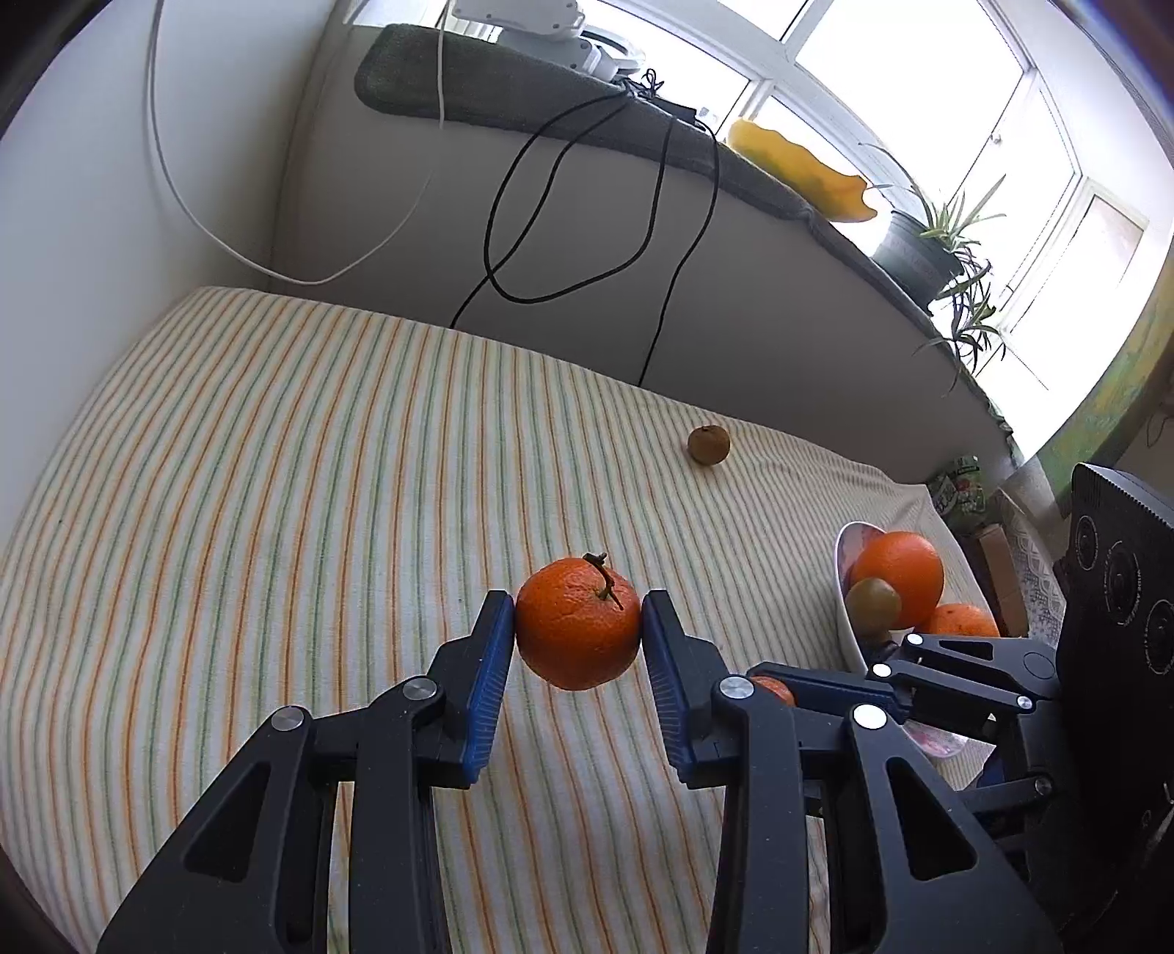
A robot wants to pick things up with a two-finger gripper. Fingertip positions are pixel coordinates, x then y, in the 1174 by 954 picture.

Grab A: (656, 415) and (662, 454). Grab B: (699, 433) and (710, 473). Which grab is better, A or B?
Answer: B

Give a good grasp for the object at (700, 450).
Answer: [[671, 445], [736, 462]]

